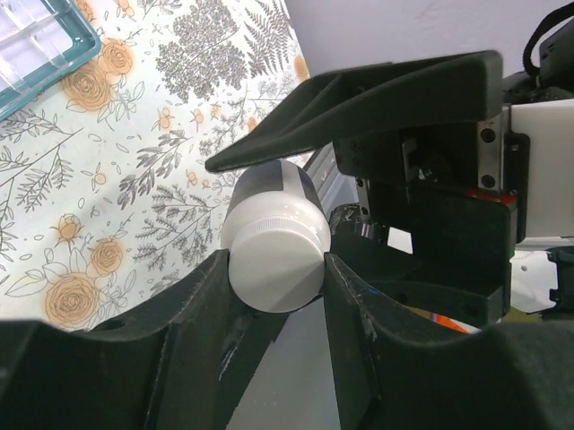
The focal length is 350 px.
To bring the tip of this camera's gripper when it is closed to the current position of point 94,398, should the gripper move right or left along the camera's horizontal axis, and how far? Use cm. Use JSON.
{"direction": "left", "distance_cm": 2.4}

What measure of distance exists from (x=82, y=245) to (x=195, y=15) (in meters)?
0.272

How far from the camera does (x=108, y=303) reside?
290 millimetres

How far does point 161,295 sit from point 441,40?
1.887 ft

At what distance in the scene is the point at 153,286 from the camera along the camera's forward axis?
32.6 centimetres

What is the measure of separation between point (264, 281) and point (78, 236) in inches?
7.87

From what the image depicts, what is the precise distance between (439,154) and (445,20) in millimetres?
449

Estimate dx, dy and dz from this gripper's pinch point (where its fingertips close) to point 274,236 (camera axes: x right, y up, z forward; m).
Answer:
(-0.001, 0.011, -0.017)

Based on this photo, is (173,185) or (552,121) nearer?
(552,121)

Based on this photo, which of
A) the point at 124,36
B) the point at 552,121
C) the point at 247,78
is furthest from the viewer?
the point at 247,78

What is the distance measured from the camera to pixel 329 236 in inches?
6.26

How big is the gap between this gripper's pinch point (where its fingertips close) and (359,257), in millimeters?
64

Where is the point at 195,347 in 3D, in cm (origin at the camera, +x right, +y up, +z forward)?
(-2.1, -3.3, 8.9)

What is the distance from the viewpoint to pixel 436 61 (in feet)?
0.430

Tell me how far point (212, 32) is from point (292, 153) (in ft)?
1.036

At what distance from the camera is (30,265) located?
0.243m

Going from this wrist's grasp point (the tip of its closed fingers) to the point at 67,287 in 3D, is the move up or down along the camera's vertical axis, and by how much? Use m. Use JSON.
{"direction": "down", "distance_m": 0.034}

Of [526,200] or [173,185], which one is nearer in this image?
[526,200]

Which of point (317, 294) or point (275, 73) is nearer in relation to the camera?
point (317, 294)

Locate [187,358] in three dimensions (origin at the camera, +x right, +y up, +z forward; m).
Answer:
(-0.021, -0.033, 0.081)

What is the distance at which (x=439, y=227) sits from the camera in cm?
17.1

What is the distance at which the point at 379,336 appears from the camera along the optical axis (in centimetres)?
6.6

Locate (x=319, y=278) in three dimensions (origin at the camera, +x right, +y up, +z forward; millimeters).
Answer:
(16, -24, 141)

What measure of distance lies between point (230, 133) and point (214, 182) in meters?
0.068

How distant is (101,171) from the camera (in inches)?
11.36

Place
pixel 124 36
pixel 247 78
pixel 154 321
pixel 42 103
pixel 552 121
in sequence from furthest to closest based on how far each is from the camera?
pixel 247 78, pixel 124 36, pixel 42 103, pixel 552 121, pixel 154 321

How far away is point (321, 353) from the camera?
598mm
